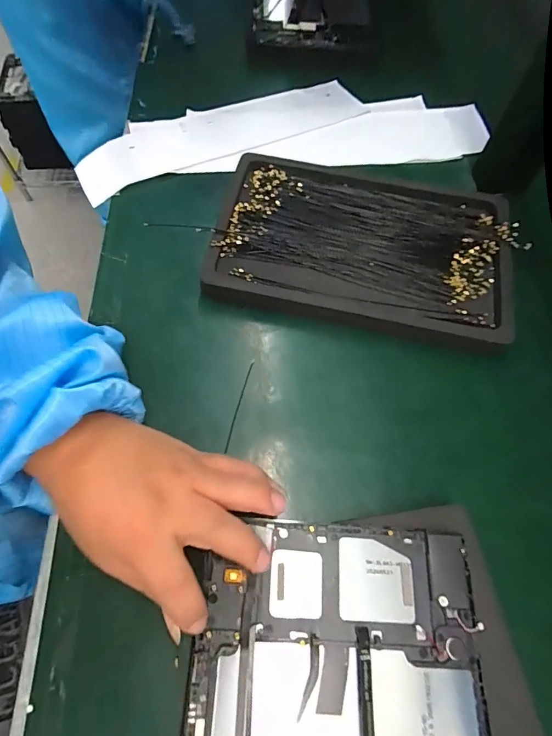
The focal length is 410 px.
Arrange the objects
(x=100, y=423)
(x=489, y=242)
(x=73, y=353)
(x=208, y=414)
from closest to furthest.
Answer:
(x=73, y=353) → (x=100, y=423) → (x=208, y=414) → (x=489, y=242)

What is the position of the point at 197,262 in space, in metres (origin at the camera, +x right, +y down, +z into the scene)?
(-0.064, -0.087, 0.339)

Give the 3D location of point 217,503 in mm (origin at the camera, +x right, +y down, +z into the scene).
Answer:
(-32, 74, 225)

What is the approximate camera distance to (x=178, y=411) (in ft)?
0.992

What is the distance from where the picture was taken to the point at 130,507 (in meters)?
0.206

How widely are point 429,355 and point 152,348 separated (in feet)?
0.710

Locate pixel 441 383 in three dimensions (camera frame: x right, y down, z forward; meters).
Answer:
(0.124, 0.011, 0.308)

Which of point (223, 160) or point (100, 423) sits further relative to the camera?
point (223, 160)

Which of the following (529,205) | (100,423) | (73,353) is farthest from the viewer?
(529,205)

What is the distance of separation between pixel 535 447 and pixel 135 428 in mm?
287

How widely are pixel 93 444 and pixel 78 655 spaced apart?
0.122 metres

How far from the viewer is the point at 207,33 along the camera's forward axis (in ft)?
2.027

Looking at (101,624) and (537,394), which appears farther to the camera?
(537,394)

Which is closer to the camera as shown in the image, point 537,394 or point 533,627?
point 533,627

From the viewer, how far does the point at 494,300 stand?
33.7 cm

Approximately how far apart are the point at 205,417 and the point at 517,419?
0.235 meters

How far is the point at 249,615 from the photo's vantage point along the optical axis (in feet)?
0.724

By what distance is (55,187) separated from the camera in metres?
1.369

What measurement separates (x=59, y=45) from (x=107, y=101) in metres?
0.090

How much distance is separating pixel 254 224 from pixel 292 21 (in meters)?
0.309

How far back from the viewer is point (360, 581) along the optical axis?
232 millimetres

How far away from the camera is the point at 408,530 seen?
24.5 centimetres

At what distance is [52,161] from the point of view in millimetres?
1324
